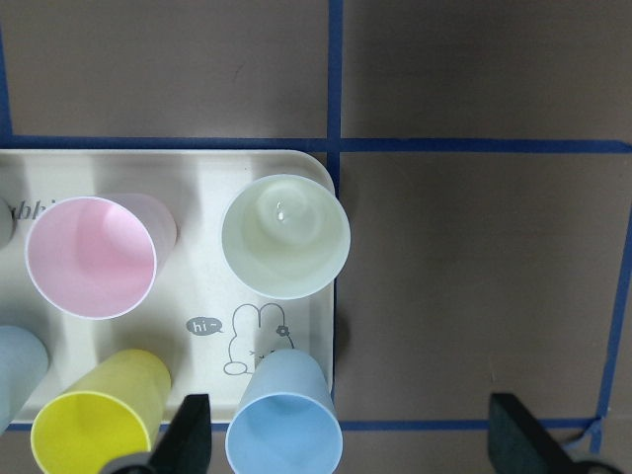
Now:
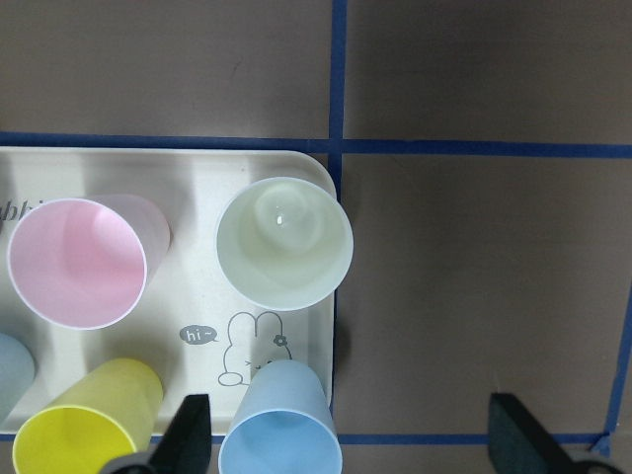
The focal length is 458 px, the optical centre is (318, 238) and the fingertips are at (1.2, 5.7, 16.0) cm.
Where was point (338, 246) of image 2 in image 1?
[336, 240]
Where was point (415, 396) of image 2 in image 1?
[413, 383]
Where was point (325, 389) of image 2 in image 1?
[326, 377]
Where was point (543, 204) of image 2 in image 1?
[535, 198]
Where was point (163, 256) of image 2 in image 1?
[170, 251]
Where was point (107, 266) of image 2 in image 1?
[117, 260]
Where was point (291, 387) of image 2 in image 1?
[294, 374]
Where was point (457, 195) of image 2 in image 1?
[451, 190]
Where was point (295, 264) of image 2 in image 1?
[296, 257]
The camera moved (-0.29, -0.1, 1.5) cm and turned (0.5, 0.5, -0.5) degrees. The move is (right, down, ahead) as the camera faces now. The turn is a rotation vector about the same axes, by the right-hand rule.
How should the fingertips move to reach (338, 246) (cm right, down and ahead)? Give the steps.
In image 1: (336, 240)
Lens distortion: small
Corrected for the turn = (336, 240) rotated by (-0.5, -0.5, 0.5) degrees = (332, 244)
Parallax in x = 332 − 338 = -6 px, too small to triangulate
Depth ≈ 28.3 cm
Right of the camera = (x − centre x) × depth ÷ focal length = (338 − 318) × 28.3 ÷ 458 = 1.2 cm
Down from the camera = (y − centre y) × depth ÷ focal length = (246 − 238) × 28.3 ÷ 458 = 0.5 cm
Offset = (right, down, depth) − fingertips = (1.2, 0.5, 28.3) − (1.2, 5.7, 16.0) = (0.0, -5.2, 12.3) cm
Between the fingers? no
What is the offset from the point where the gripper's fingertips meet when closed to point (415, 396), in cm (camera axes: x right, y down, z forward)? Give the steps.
In image 1: (413, 383)
Lens distortion: small
Corrected for the turn = (413, 383) rotated by (-0.5, -0.5, 0.5) degrees = (408, 388)
Parallax in y = 388 − 396 = -8 px, too small to triangulate
Depth ≈ 37.4 cm
Right of the camera = (x − centre x) × depth ÷ focal length = (415 − 318) × 37.4 ÷ 458 = 7.9 cm
Down from the camera = (y − centre y) × depth ÷ focal length = (396 − 238) × 37.4 ÷ 458 = 12.9 cm
Offset = (right, down, depth) − fingertips = (7.9, 12.9, 37.4) − (1.2, 5.7, 16.0) = (6.7, 7.2, 21.4) cm
Between the fingers? no
